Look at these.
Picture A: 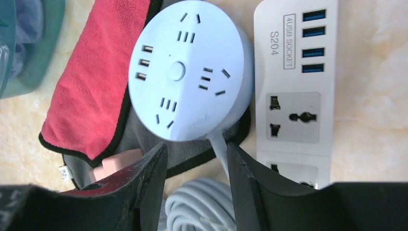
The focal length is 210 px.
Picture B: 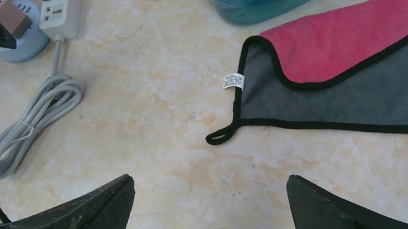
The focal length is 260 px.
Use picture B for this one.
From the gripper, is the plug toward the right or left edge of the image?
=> Left.
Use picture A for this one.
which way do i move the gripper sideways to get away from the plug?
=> Left.
